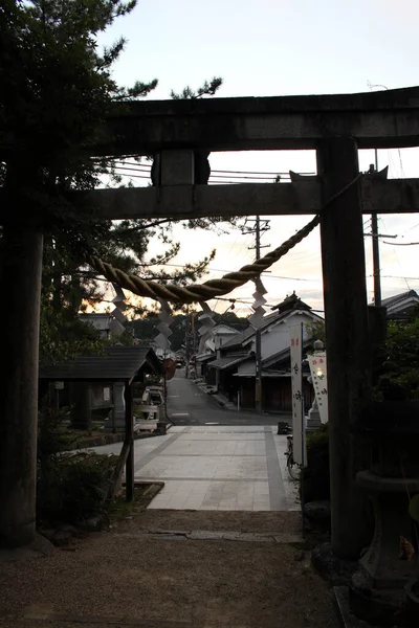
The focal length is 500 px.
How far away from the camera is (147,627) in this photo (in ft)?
14.3

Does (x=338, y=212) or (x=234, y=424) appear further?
(x=234, y=424)

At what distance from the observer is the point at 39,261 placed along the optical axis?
245 inches

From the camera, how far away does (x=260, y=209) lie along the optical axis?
19.8ft

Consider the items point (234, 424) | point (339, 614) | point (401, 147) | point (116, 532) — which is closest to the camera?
point (339, 614)

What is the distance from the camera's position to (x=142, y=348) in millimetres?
10969

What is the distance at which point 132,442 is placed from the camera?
998 centimetres

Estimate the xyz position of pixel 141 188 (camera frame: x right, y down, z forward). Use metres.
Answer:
(-0.83, -1.54, 6.15)

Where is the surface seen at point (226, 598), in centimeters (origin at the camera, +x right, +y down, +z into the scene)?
(17, 285, 499)

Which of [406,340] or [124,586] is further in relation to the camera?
[406,340]

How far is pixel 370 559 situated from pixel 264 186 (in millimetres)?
4128

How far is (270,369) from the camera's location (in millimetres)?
34469

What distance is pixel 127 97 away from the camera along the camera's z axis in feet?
28.3

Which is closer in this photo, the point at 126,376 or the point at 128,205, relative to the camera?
the point at 128,205

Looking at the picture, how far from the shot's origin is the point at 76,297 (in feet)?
42.1

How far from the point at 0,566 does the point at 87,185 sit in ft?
14.6

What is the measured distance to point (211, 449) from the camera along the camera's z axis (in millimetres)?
16516

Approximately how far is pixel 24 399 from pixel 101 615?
2.62 meters

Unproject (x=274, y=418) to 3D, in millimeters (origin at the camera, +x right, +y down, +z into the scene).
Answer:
(4062, 6467, 30922)

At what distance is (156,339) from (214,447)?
468 inches

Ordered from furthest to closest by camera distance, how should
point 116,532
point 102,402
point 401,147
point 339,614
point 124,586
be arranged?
point 102,402 > point 116,532 > point 401,147 > point 124,586 > point 339,614

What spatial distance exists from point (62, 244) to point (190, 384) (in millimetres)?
65350

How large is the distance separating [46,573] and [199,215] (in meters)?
4.47
